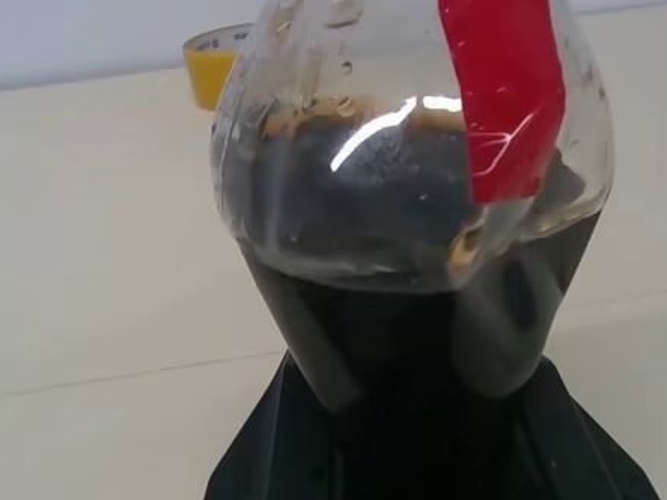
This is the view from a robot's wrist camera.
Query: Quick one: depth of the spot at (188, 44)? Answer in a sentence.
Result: It's roughly 436 millimetres from the lens.
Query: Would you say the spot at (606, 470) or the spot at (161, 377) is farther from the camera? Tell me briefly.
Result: The spot at (161, 377), I'd say.
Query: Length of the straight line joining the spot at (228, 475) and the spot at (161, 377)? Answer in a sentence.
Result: They're about 122 millimetres apart.
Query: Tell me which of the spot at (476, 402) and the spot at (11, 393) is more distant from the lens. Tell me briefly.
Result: The spot at (11, 393), by depth.
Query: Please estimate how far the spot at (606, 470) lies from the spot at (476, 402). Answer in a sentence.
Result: I'd say 16 millimetres.
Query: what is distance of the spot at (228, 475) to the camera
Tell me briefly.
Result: Approximately 62 millimetres.
